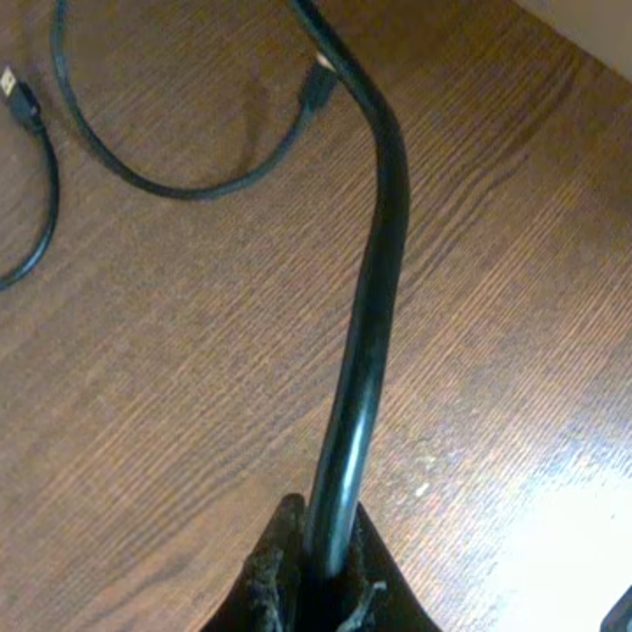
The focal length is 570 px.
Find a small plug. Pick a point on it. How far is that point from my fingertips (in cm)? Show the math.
Where the fingertips would meet: pixel (323, 523), depth ≈ 9.5 cm
Small plug: pixel (23, 106), depth ≈ 31.5 cm
Forward = object depth - fingertip depth = 31.5 - 9.5 = 22.0 cm
Right of the fingertips ≈ -16.8 cm
Down from the fingertips ≈ -15.1 cm
Distance = sqrt(forward^2 + right^2 + down^2) = sqrt(22.0^2 + (-16.8)^2 + (-15.1)^2) = 31.5 cm
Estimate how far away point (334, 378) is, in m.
0.289
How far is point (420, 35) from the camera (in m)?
0.360
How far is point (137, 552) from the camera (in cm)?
25.9
